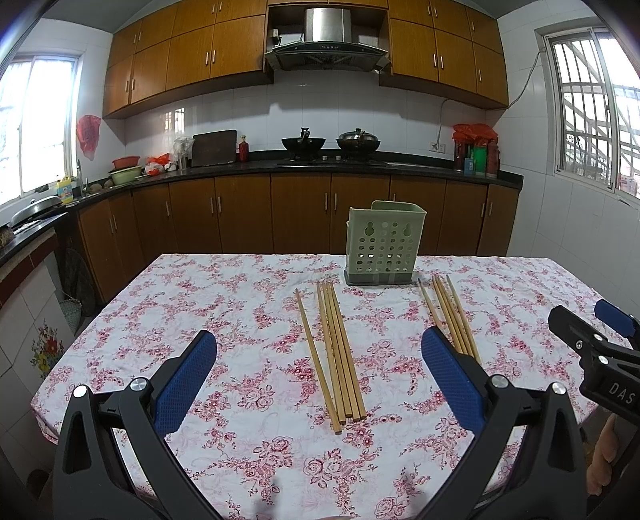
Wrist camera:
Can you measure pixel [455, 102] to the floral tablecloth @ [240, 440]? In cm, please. 259.2 cm
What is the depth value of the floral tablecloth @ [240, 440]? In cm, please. 18.1 cm
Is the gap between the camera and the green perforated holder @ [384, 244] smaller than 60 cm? Yes
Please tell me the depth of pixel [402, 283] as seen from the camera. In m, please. 0.457 m
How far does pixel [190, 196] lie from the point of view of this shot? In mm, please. 1496 mm
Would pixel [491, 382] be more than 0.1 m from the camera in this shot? No
